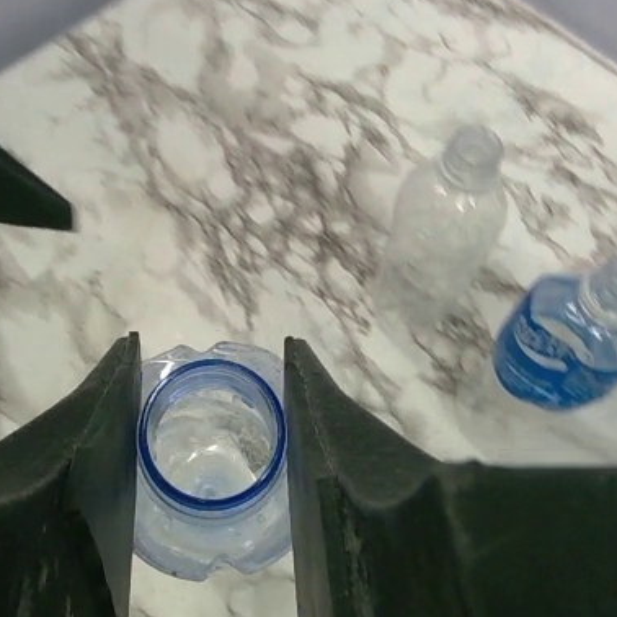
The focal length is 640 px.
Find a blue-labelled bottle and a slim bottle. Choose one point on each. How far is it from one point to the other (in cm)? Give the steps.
Blue-labelled bottle: at (573, 338), depth ≈ 31.7 cm
Slim bottle: at (449, 209), depth ≈ 34.3 cm
Difference across the image ≈ 8.6 cm
Depth difference = 34.3 − 31.7 = 2.6 cm
Distance = √(difference across the image² + depth difference²) = √(8.6² + 2.6²) = 9.0 cm
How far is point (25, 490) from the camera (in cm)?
7.0
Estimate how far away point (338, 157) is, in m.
0.57
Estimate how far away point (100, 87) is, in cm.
61.9
